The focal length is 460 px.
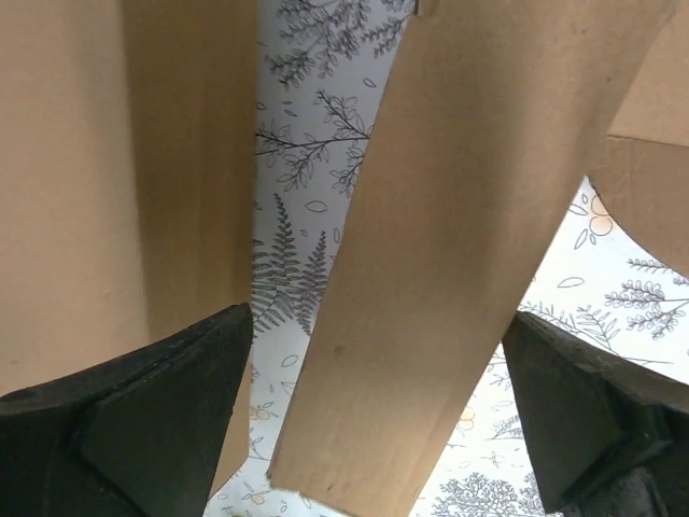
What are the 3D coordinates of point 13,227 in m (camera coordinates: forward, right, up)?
(0.175, -0.118, 0.011)

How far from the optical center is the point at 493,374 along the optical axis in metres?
0.232

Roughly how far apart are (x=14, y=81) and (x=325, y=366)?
0.129 m

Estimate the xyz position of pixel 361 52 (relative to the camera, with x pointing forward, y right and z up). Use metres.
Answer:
(0.189, 0.007, 0.084)

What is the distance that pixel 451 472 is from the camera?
0.868ft

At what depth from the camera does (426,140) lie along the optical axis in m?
0.104

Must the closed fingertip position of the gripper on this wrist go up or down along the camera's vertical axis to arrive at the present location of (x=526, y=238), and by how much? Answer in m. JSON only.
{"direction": "up", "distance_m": 0.025}

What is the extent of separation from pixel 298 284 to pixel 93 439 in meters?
0.166

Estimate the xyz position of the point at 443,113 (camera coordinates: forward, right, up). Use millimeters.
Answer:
(101, 22, 32)

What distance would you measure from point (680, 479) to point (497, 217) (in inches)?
2.51

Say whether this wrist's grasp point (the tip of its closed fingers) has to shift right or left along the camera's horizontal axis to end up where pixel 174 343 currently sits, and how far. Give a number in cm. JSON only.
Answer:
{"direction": "left", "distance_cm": 4.9}

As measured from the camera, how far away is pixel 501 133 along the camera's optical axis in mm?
100

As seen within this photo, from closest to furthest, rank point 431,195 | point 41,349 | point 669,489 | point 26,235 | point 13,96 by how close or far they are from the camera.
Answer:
1. point 669,489
2. point 431,195
3. point 13,96
4. point 26,235
5. point 41,349

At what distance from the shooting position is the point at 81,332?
0.177 m

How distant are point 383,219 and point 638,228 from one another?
0.100 metres

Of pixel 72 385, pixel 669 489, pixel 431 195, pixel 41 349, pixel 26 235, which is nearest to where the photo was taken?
pixel 669 489

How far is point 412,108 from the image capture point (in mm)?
102

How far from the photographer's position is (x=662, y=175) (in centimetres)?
15.8

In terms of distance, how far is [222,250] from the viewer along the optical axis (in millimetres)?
191

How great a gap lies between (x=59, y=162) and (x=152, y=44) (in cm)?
5.0

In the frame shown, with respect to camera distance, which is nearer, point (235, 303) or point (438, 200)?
point (438, 200)

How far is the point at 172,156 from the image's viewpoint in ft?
0.508

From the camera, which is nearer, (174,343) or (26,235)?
(174,343)

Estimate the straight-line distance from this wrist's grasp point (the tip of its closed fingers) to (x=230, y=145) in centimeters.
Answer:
8.7

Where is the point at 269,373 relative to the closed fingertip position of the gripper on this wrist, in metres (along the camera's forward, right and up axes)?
(0.118, -0.052, -0.045)

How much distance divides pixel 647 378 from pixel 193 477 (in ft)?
0.332

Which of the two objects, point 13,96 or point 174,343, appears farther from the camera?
point 13,96
